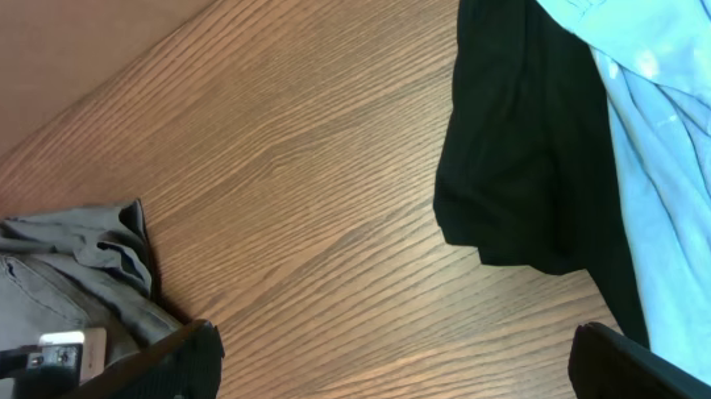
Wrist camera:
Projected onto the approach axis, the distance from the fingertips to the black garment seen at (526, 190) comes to 217 millimetres.
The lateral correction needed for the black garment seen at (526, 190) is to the right.
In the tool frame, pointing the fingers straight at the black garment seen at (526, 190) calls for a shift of 96 millimetres to the right and 62 millimetres down.
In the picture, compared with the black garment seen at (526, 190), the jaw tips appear lower.
